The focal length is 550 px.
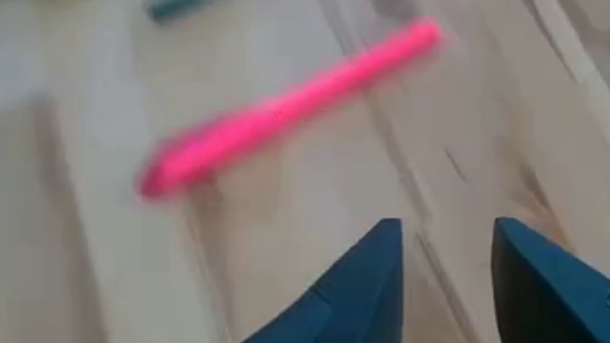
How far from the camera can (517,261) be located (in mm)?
80

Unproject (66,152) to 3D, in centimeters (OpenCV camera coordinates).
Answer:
(-9.9, -0.8, 25.0)

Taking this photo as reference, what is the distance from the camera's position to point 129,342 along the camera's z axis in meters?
0.224

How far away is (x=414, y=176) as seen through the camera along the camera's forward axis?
0.215 meters

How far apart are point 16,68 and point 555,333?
0.265 m

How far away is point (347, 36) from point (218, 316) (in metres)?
0.126

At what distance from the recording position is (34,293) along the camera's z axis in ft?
0.779

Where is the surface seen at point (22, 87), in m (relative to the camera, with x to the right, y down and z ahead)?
(-0.123, -0.038, 0.263)

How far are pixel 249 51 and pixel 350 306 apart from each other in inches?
7.49

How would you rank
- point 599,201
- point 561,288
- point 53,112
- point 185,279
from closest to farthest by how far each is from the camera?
point 561,288
point 599,201
point 185,279
point 53,112

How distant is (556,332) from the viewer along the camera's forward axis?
2.62 inches

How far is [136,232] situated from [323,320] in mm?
181

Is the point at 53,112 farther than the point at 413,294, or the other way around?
the point at 53,112

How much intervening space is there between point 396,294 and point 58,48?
9.08 inches

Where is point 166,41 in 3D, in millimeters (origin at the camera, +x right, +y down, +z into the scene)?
(-60, -58, 254)

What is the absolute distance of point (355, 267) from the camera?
0.082 meters

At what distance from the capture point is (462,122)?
0.710 ft

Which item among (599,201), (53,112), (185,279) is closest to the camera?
(599,201)

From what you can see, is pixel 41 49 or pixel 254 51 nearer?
pixel 254 51

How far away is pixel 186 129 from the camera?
241 millimetres

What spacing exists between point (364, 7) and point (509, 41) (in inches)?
2.57

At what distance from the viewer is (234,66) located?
0.801 feet

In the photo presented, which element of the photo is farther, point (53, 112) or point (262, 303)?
point (53, 112)
